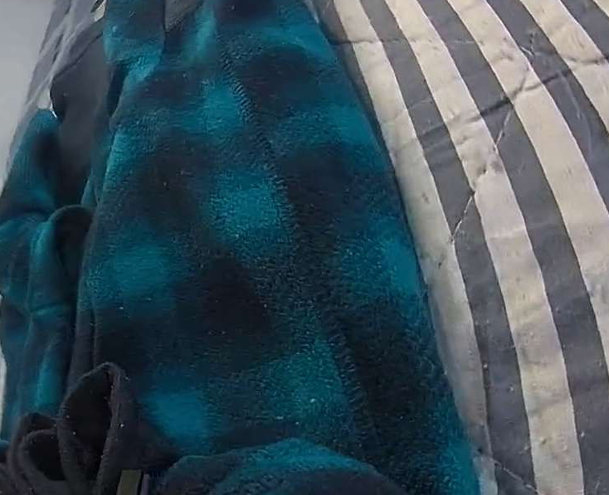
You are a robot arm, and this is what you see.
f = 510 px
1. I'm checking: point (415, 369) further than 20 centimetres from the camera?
nope
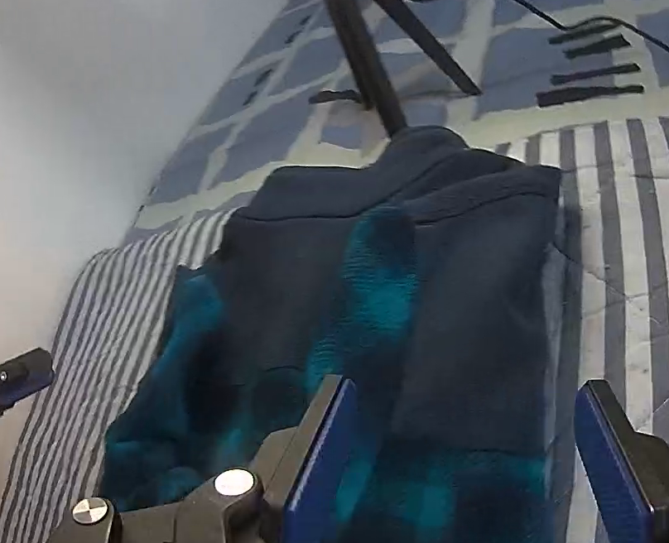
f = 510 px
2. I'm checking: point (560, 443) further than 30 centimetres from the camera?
nope
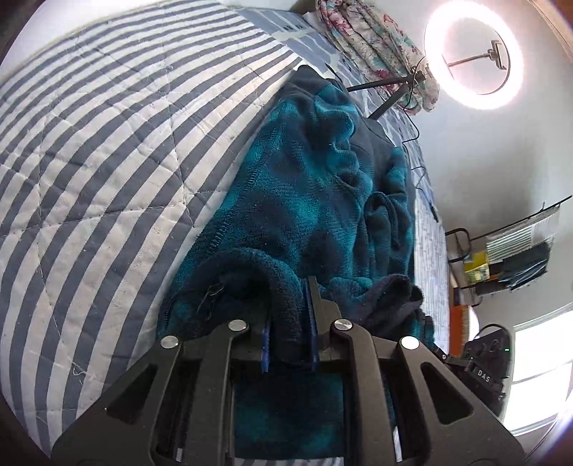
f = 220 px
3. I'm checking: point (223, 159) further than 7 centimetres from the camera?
yep
